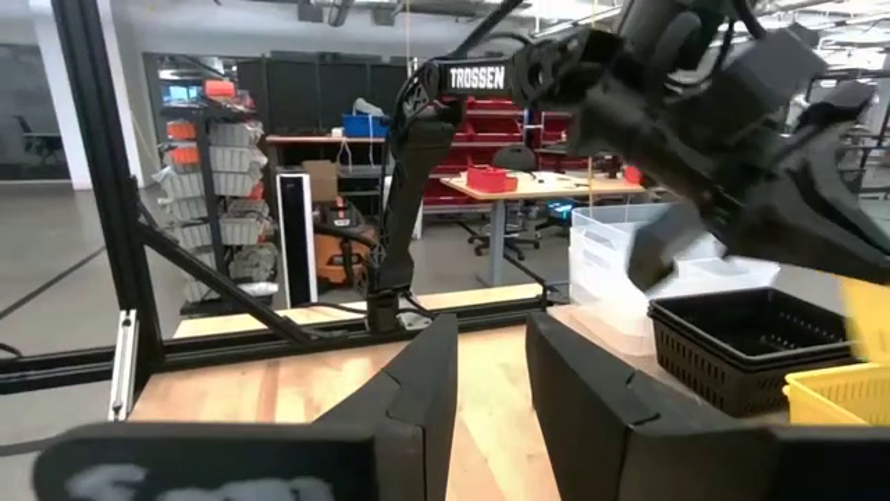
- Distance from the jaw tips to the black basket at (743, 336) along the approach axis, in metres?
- 0.291 m
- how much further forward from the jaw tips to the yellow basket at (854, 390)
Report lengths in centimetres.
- 15.2 cm
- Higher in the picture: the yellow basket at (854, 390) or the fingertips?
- The fingertips
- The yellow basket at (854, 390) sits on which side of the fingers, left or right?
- Right
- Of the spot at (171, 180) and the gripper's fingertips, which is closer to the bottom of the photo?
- The gripper's fingertips
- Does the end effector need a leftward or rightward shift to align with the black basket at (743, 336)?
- Right
